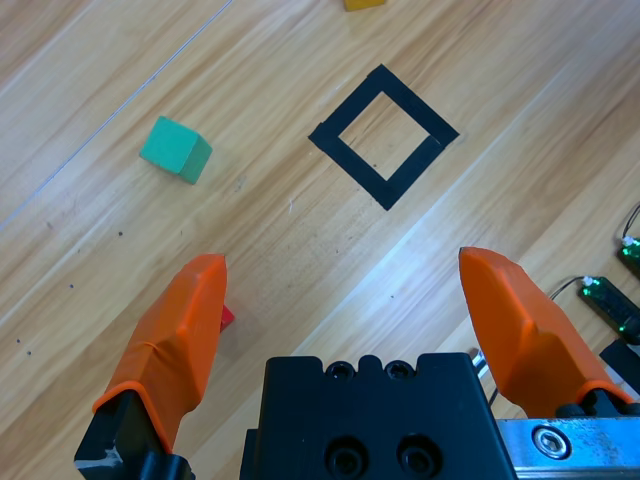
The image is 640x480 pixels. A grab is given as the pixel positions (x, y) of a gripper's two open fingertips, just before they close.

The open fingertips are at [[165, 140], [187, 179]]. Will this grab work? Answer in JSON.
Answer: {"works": false, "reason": "too_narrow"}

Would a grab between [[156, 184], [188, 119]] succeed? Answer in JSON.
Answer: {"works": true}

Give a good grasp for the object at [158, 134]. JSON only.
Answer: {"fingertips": [[153, 183], [214, 131]]}

